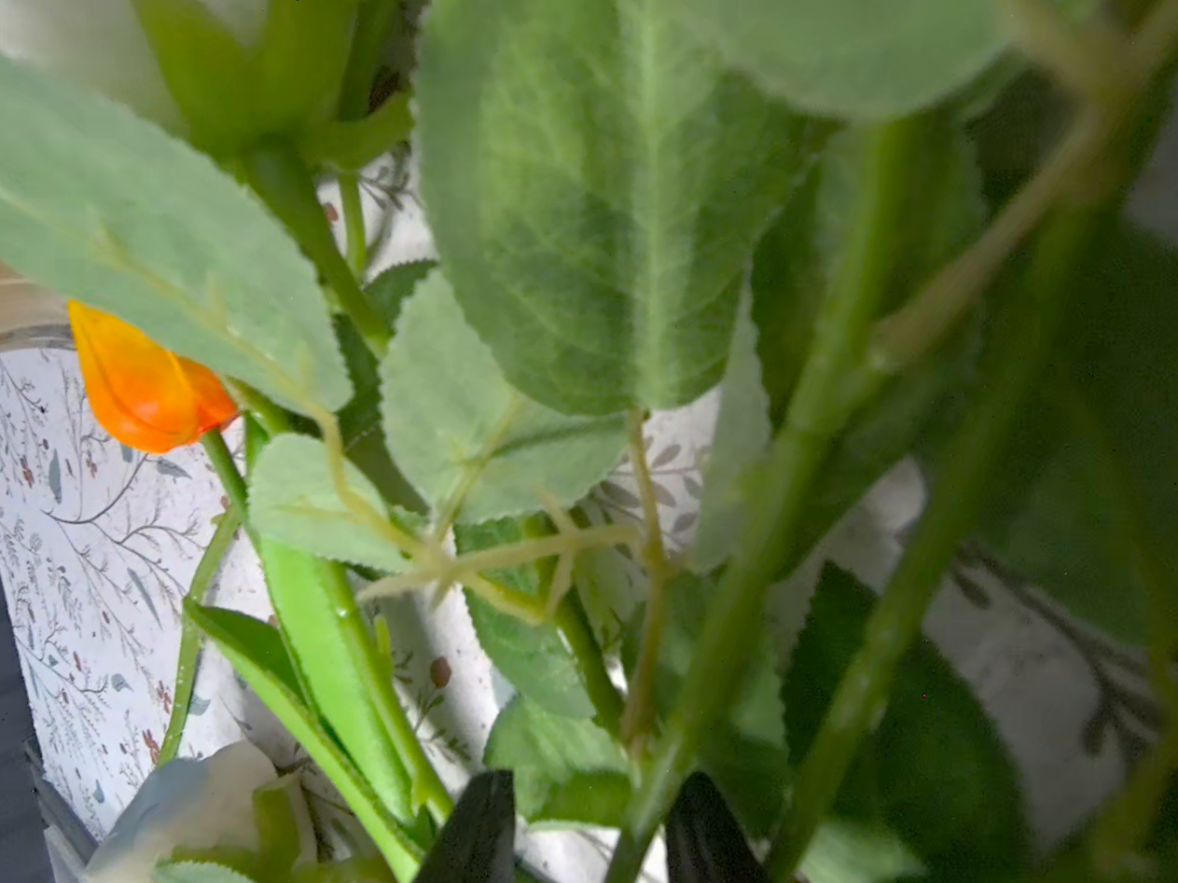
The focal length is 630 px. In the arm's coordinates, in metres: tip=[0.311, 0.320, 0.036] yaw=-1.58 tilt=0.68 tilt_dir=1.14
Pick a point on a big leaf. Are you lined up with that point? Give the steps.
Big leaf: pixel (613, 169)
Going straight down, the gripper lands at: (633, 767)
Error right in the picture ≈ 0.009 m, after correcting for the viewing angle (in raw pixels, the point is left of the landing spot)
Error up in the picture ≈ 0.082 m
Picture right, in the arm's axes = (cos(yaw), sin(yaw)) = (cos(-1.58), sin(-1.58)) = (-0.009, -1.000)
Picture up, in the arm's axes = (-sin(yaw), cos(yaw)) = (1.000, -0.009)
Move = error right · picture right + error up · picture up = 0.009 · (-0.009, -1.000) + 0.082 · (1.000, -0.009) = (0.082, -0.010) m
Goal = tip + move = (0.311, 0.320) + (0.082, -0.010) = (0.393, 0.310) m
Length of the move = √(0.082² + (-0.010)²) = 0.083 m
Lined up (within 0.02 m)? 0.083 ≥ 0.02, so no
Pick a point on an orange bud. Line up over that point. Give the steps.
Orange bud: pixel (159, 398)
Going straight down, the gripper lands at: (633, 767)
Error right in the picture ≈ -0.109 m
Error up in the picture ≈ 0.051 m
Picture right, in the arm's axes = (cos(yaw), sin(yaw)) = (cos(-1.58), sin(-1.58)) = (-0.009, -1.000)
Picture up, in the arm's axes = (-sin(yaw), cos(yaw)) = (1.000, -0.009)
Move = error right · picture right + error up · picture up = -0.109 · (-0.009, -1.000) + 0.051 · (1.000, -0.009) = (0.052, 0.109) m
Goal = tip + move = (0.311, 0.320) + (0.052, 0.109) = (0.363, 0.429) m
Length of the move = √(0.052² + 0.109²) = 0.121 m
Lined up before moving (within 0.02 m)? 0.121 ≥ 0.02, so no
